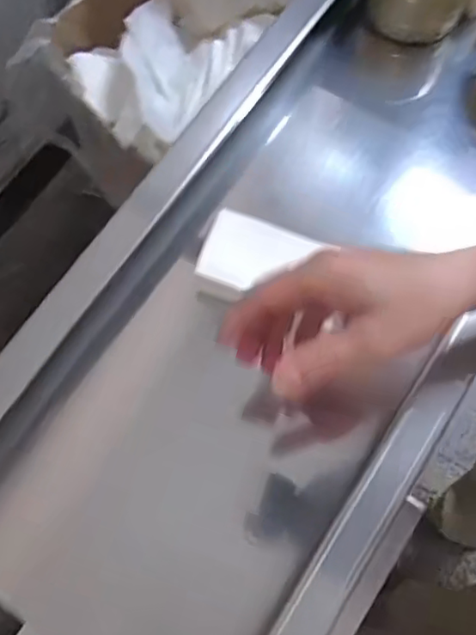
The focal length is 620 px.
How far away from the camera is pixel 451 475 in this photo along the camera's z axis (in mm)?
1324

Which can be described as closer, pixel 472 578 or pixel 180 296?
pixel 180 296

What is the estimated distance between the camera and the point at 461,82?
2.094 ft

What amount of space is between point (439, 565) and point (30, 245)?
1.126 m

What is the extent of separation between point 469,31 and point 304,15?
0.529 feet

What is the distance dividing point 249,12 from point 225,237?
0.468m

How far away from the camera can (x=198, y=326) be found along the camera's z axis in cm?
63.7

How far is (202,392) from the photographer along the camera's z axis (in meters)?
0.650

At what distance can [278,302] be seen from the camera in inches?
14.34

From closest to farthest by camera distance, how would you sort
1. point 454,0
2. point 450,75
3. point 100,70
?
point 454,0, point 450,75, point 100,70

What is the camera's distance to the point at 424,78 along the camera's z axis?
638 mm

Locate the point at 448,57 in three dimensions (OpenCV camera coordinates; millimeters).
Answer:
(211, -261, 613)

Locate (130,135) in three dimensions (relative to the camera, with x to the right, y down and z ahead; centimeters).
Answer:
(-13.3, -22.5, 76.0)

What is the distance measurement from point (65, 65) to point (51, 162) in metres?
0.651

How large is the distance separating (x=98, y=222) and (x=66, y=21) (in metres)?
0.690

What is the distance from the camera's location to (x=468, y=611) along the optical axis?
78.0 centimetres

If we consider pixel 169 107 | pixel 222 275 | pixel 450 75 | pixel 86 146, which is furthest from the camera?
pixel 86 146

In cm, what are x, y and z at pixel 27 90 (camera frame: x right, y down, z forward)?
(-30.7, -33.0, 89.7)

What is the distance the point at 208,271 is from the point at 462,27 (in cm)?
34.8

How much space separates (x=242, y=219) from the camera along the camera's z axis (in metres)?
0.502

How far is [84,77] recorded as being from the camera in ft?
2.821

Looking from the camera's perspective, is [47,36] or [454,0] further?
[47,36]
